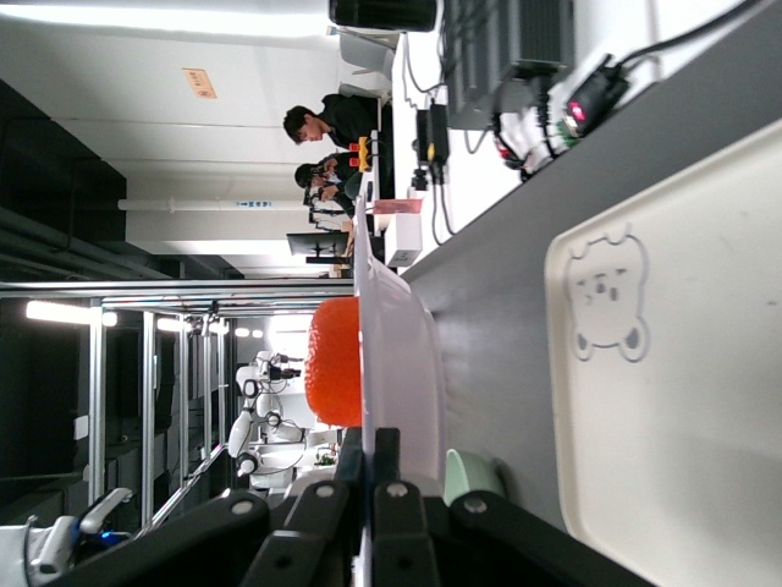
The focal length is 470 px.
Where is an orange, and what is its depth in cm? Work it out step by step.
Position in the image: (332, 367)
Edge pixels: (330, 299), (333, 425)
Apparent size = √((333 - 330)² + (425 - 299)²) = 126 px
Real size ≈ 5.7 cm
Distance = focal length × real size / apparent size = 470 × 5.7 / 126 = 21.3 cm
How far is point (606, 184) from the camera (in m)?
0.378
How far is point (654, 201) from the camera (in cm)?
31.3
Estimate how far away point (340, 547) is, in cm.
11.2
